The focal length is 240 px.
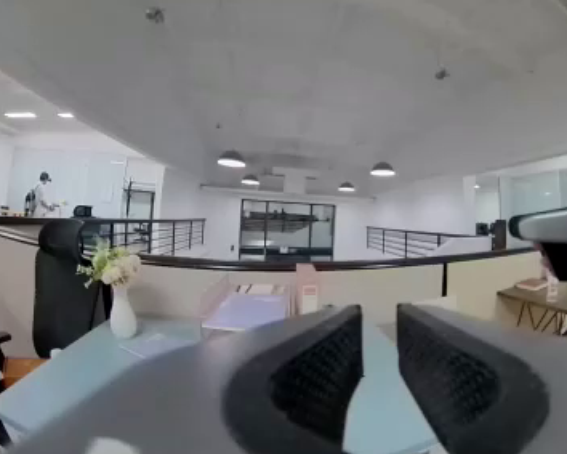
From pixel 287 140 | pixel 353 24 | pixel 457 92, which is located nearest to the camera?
pixel 353 24

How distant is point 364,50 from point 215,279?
10.582 feet

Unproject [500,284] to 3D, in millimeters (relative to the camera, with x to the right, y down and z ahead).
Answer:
(1462, 486, 1230)

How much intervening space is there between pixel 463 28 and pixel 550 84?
5.245 feet

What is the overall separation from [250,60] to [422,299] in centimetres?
373.4

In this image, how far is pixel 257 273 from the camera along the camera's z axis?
117.9cm

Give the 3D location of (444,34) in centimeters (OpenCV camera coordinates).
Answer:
(176.7, -235.7, 187.4)

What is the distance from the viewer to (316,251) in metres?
7.437

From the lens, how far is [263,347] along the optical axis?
3.24 inches

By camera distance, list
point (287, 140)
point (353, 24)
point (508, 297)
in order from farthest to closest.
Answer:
point (287, 140) > point (353, 24) > point (508, 297)

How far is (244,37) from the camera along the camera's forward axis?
2.766 meters

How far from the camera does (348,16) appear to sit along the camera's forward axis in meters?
2.110

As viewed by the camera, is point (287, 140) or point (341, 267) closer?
point (341, 267)

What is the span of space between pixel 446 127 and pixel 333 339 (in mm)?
4996

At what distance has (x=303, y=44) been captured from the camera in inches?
107.37

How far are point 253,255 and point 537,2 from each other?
8.332 metres

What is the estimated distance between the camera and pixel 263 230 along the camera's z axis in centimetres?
773.6

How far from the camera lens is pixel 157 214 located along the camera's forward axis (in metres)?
5.475

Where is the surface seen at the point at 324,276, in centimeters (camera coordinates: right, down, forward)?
(19.3, 25.0, 120.1)

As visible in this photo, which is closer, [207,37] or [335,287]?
[335,287]

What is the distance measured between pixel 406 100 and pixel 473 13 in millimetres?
1999

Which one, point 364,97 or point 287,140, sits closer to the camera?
point 364,97

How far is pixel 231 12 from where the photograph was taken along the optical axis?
2350 millimetres
